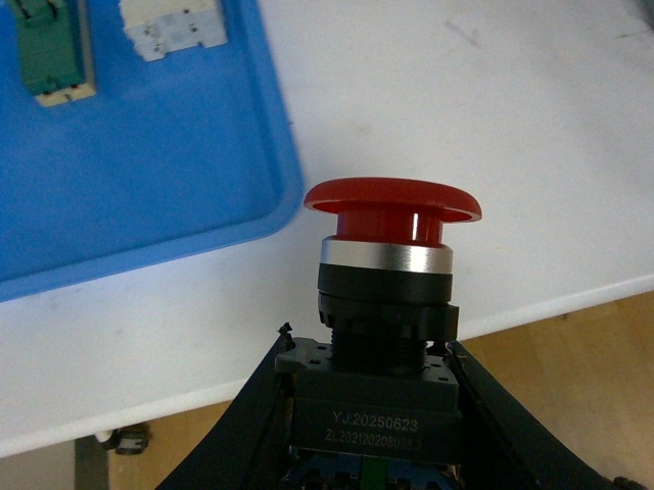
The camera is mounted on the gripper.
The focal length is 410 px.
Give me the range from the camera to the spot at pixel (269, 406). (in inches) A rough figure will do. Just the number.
3
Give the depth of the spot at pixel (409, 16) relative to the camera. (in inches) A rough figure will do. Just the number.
15
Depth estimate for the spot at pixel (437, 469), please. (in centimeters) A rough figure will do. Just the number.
7
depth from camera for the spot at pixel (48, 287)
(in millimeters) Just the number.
259
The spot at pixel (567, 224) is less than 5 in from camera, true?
Nope
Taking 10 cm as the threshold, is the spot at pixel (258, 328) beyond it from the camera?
Yep
